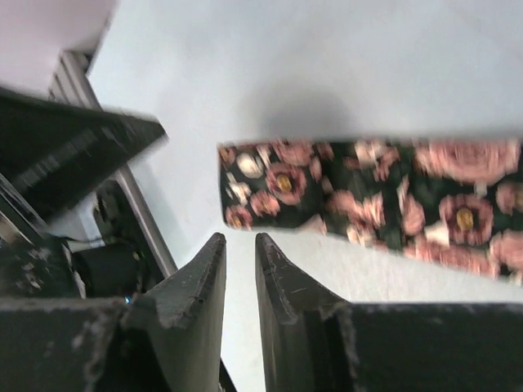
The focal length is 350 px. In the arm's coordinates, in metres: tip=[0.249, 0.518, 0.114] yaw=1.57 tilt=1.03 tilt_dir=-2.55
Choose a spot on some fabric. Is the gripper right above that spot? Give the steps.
Fabric: at (470, 204)
Spot straight below the gripper: (342, 214)
Error right in the picture ≈ 0.067 m
Error up in the picture ≈ 0.011 m
Picture right, in the arm's axes = (cos(yaw), sin(yaw)) = (cos(1.57), sin(1.57)) = (0.001, 1.000)
Picture up, in the arm's axes = (-sin(yaw), cos(yaw)) = (-1.000, 0.001)
Move = error right * picture right + error up * picture up = 0.067 * (0.001, 1.000) + 0.011 * (-1.000, 0.001) = (-0.011, 0.067) m
Goal = tip + move = (0.249, 0.518) + (-0.011, 0.067) = (0.238, 0.585) m
Distance to move = sqrt((-0.011)^2 + 0.067^2) = 0.068 m
Lined up (within 0.02 m)? 0.068 >= 0.02, so no
